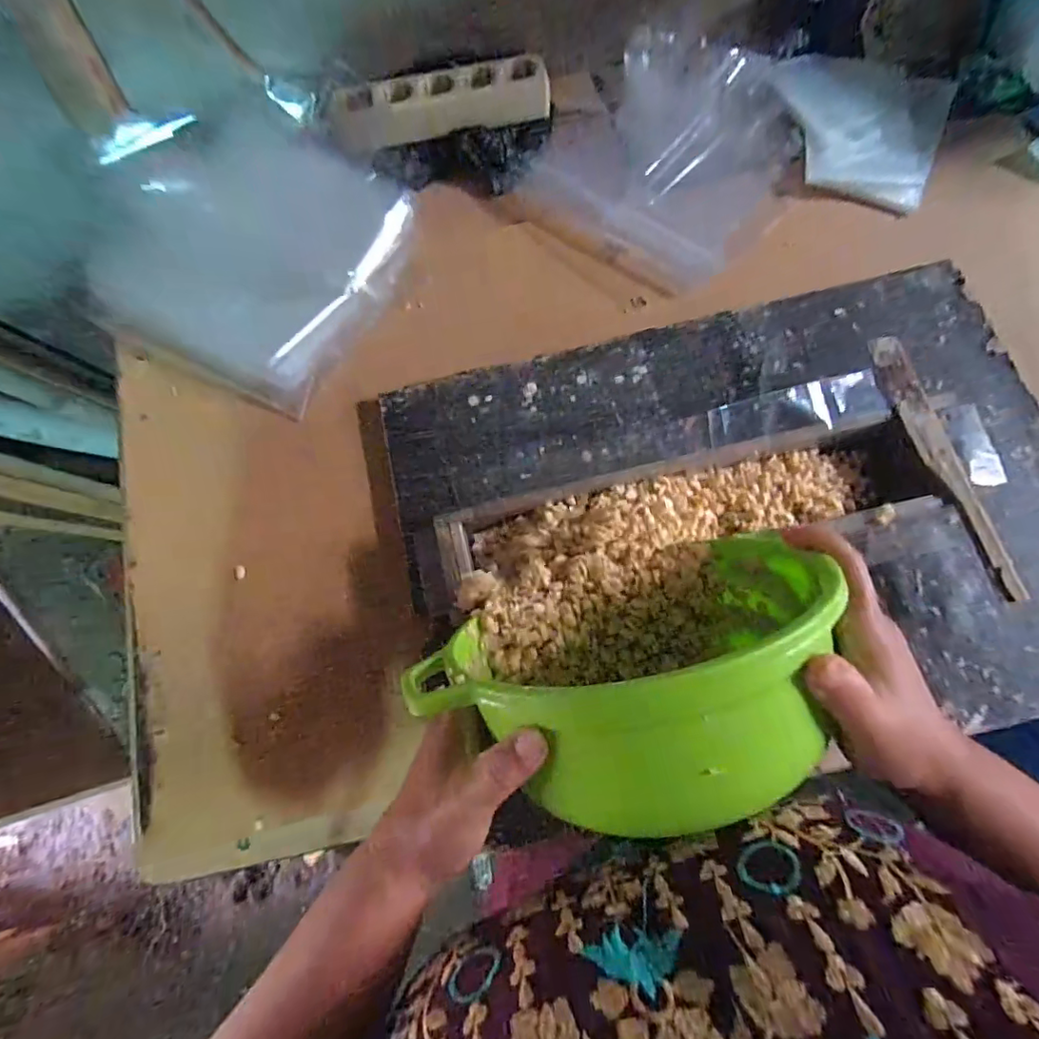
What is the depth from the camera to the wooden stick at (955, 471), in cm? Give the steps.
Opposite edges: (877, 338), (1015, 601)
Actual size parallel to the image plane: about 22.8 cm
Size in the image = sqrt((1015 - 877)^2 + (601 - 338)^2) = 297 px
Focal length: about 550 px
Depth = focal length * actual size / size in the image = 550 * 22.8 / 297 = 42.2 cm
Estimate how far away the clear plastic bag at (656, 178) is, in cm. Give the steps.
Opposite edges: (745, 65), (576, 248)
Actual size parallel to the image plane: about 27.0 cm
Size in the image = sqrt((745 - 576)^2 + (248 - 65)^2) = 249 px
Depth = focal length * actual size / size in the image = 550 * 27.0 / 249 = 59.6 cm
